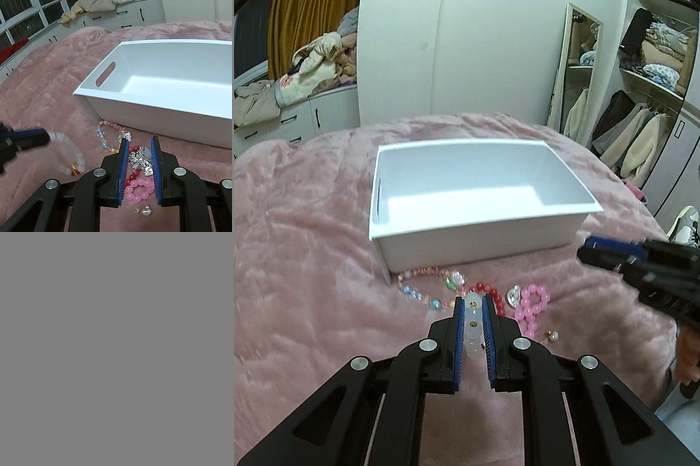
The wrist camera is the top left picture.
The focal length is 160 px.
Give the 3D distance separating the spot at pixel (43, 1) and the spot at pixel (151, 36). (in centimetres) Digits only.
263

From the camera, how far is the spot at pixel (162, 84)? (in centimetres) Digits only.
35

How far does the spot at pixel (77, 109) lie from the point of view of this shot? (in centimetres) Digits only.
38

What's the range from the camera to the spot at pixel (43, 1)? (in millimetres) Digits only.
1972

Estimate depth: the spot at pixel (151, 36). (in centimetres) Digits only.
51

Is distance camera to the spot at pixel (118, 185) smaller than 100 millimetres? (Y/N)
Y

